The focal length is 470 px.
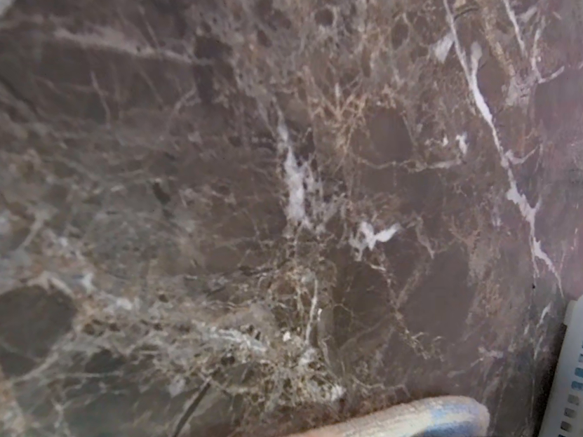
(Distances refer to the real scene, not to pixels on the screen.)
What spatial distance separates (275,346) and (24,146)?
8.7 centimetres

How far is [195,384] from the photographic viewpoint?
118mm

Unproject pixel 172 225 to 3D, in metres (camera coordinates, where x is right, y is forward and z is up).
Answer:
(-0.028, 0.108, -0.002)

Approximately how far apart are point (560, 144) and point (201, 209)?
0.936 ft

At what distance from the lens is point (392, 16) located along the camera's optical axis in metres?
0.165

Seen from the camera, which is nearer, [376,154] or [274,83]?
[274,83]

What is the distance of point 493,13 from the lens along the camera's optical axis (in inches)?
8.76

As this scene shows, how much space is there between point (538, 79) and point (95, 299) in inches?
10.32

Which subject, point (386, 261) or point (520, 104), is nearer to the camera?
point (386, 261)

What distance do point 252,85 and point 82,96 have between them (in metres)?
0.045

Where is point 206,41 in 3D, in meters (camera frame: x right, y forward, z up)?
(-0.020, 0.111, 0.037)

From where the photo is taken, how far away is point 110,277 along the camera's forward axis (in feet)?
0.321

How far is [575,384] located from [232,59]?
0.393 metres

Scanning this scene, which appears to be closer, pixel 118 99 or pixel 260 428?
pixel 118 99

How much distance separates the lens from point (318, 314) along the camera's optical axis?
15.5 centimetres

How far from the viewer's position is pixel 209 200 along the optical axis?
11.6 cm

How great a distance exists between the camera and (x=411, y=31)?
0.576 ft

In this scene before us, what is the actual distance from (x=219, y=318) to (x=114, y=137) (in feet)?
0.167

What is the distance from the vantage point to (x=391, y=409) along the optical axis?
198mm

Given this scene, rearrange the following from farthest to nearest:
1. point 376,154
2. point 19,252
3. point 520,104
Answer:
point 520,104 > point 376,154 > point 19,252

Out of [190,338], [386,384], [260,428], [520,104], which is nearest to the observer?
[190,338]

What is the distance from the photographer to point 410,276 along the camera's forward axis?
19.9 centimetres

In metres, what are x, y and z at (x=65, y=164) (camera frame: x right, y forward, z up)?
(-0.044, 0.089, 0.009)
